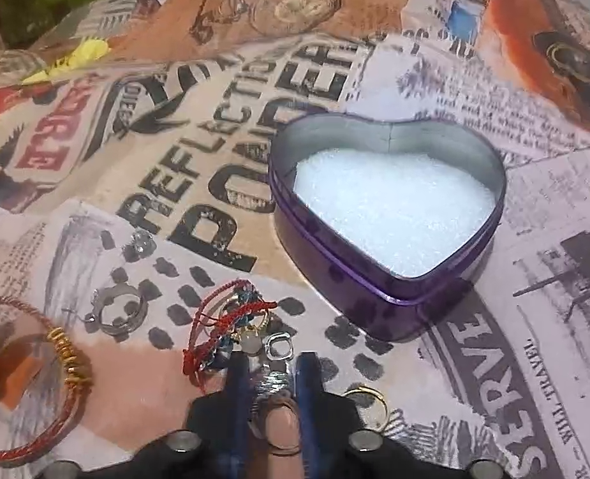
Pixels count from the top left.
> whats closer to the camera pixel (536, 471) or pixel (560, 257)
Closer: pixel (536, 471)
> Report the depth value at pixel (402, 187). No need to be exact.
It's 16 centimetres away.
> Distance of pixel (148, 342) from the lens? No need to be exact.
Roughly 13 centimetres.
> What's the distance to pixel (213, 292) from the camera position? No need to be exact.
15 centimetres or so.
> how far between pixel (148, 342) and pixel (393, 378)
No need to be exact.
roughly 9 centimetres
